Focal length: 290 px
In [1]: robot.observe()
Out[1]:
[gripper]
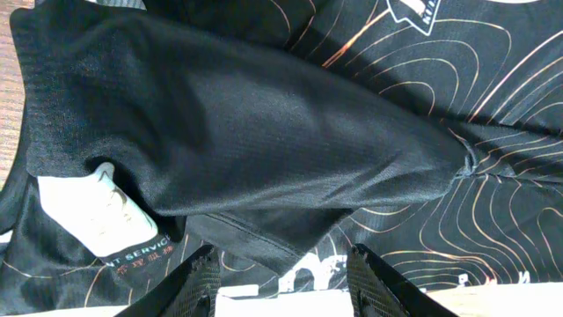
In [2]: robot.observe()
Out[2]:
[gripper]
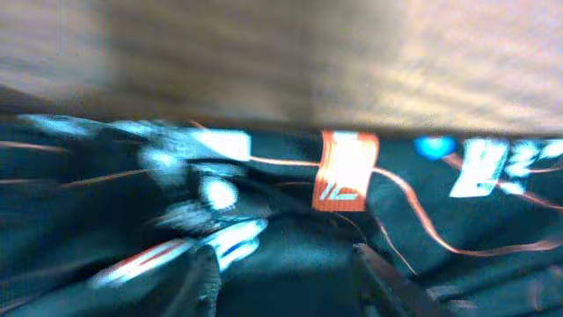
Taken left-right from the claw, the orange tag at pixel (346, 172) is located 0.03 m right.
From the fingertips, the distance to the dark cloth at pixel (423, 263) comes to 0.11 m.
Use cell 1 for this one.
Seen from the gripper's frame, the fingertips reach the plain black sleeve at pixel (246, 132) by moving 0.01 m left, 0.03 m up and 0.04 m forward.
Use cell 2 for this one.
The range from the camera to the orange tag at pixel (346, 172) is 0.13 m.
